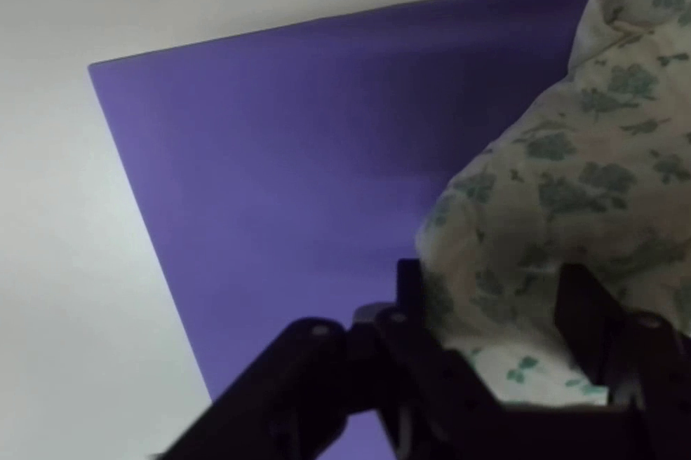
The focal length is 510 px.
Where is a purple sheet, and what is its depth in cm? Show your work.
Location: (299, 130)
Edge pixels: (150, 232), (548, 85)
Size in pixels = √((548 − 150)² + (232 − 85)²) = 424 px
Physical size ≈ 17.8 cm
Distance from the camera = focal length × physical size / size in pixels = 510 × 17.8 / 424 = 21.4 cm
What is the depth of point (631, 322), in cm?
12.5
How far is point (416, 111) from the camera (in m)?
0.208
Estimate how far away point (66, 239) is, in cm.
22.2
